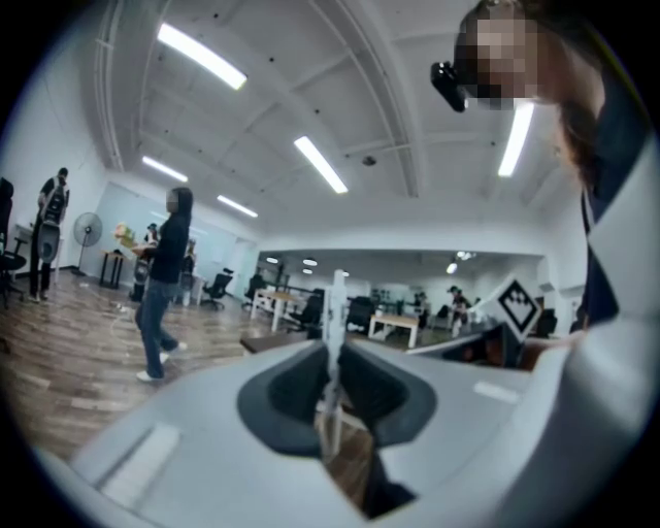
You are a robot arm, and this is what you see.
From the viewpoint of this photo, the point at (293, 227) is 4.7 m away.
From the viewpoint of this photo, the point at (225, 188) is 4.0 m away.
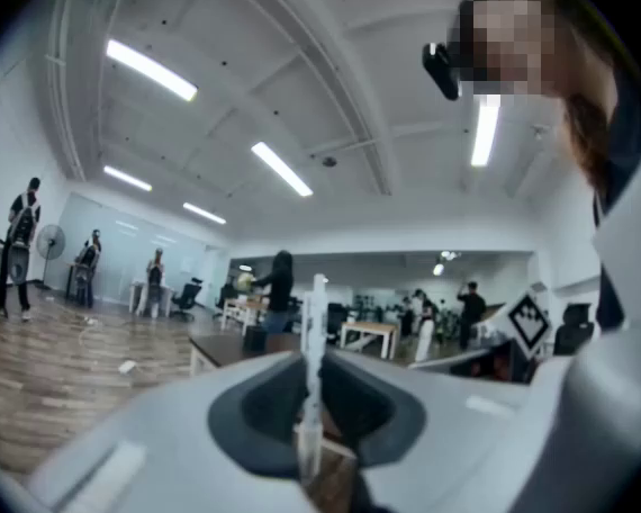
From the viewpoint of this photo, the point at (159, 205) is 3.5 m away.
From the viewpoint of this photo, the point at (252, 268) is 5.8 m away.
